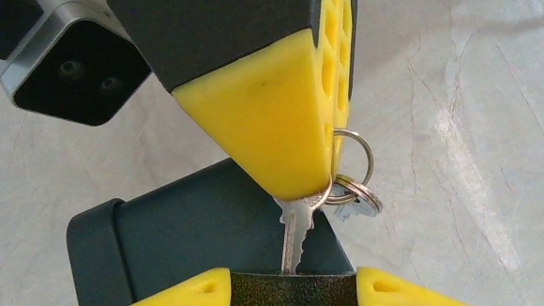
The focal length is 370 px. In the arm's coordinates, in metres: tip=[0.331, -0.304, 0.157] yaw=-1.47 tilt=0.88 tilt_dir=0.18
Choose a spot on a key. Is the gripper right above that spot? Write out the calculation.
Key: pixel (298, 212)
Spot straight below the gripper: (295, 289)
Gap right in the picture: about 0.002 m
Gap up in the picture: about 0.019 m
Picture right, in the arm's axes = (cos(yaw), sin(yaw)) = (cos(-1.47), sin(-1.47)) = (0.101, -0.995)
Picture up, in the arm's axes = (-sin(yaw), cos(yaw)) = (0.995, 0.101)
Move = gap right * picture right + gap up * picture up = 0.002 * (0.101, -0.995) + 0.019 * (0.995, 0.101) = (0.019, 0.000) m
Target = tip + move = (0.331, -0.304) + (0.019, 0.000) = (0.350, -0.304) m
Length of the move = sqrt(0.019^2 + 0.000^2) = 0.019 m
Lined up (within 0.02 m)? 0.019 < 0.02, so yes
